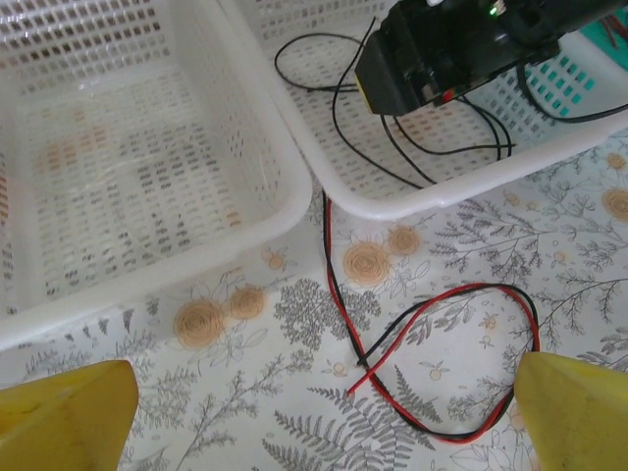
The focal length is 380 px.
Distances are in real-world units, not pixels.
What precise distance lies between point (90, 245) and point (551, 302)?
0.40 meters

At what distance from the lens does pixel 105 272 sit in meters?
0.32

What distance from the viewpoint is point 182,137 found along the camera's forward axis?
1.288ft

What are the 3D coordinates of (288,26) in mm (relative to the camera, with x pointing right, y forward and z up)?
(-34, 456, 252)

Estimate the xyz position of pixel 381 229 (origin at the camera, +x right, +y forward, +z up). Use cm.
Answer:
(5.8, 35.0, 0.6)

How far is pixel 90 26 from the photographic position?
391 mm

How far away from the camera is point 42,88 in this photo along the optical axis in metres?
0.41

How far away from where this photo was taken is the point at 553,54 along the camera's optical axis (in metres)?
0.21

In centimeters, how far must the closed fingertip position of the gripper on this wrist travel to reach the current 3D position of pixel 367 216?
15.1

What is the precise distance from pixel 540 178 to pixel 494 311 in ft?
0.52

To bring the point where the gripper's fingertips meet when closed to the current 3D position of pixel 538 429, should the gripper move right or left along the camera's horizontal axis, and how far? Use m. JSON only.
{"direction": "right", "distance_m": 0.048}

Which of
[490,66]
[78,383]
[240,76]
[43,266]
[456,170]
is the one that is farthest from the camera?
[456,170]

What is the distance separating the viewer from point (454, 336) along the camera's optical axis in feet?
0.99

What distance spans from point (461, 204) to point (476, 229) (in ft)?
0.09

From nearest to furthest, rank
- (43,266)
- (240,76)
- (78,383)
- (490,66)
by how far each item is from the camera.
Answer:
(78,383)
(490,66)
(240,76)
(43,266)

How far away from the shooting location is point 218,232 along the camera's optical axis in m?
0.34

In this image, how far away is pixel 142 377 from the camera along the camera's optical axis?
0.938 feet

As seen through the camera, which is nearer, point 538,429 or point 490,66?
point 538,429

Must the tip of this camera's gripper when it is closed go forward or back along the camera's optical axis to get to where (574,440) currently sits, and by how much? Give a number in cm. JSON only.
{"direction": "back", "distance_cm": 2.1}

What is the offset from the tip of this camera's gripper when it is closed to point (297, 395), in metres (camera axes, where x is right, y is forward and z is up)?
(-0.016, 0.187, -0.083)

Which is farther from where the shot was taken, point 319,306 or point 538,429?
point 319,306

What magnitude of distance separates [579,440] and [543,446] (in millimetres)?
14

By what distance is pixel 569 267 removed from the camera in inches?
13.11

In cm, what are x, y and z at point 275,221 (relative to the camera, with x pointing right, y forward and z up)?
(-2.5, 23.0, 0.9)

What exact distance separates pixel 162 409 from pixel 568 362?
0.897 feet

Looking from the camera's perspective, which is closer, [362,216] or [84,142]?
[362,216]

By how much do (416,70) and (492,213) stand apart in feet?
0.58
